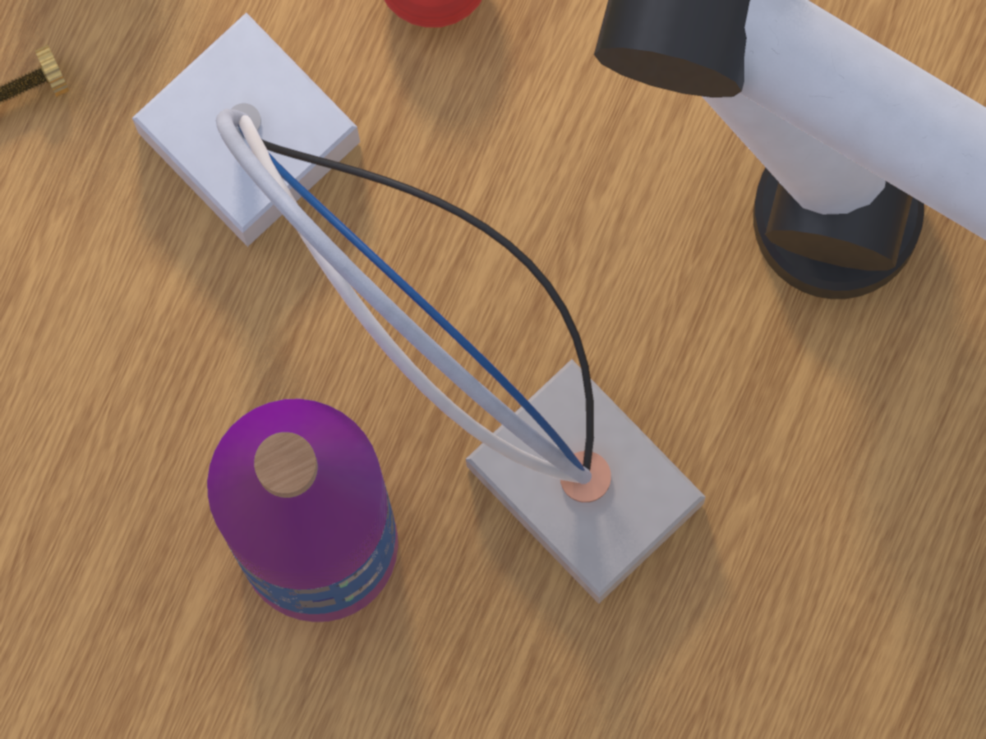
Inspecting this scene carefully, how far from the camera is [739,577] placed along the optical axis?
8.199ft

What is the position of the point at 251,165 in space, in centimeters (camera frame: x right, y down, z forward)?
(-12.2, -10.3, 228.5)

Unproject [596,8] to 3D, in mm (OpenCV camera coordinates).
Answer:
(58, -204, 2553)

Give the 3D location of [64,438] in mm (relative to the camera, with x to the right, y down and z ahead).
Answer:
(-238, 38, 2517)

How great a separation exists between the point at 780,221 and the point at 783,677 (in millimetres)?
260

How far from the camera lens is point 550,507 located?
2.474 meters

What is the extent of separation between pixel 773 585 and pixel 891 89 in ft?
1.480

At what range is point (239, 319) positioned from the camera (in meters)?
2.527

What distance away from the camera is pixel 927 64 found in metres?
2.545

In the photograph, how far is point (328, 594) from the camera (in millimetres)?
2378

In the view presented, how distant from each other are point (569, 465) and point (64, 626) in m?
0.302

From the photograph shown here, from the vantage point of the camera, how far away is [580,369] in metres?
2.488

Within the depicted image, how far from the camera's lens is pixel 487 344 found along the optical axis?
252.2 cm

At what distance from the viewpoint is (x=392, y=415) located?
8.257ft

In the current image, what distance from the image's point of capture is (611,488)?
2.475m

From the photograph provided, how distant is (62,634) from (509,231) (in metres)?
0.335

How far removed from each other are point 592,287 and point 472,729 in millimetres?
256

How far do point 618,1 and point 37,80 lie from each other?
52.6 cm
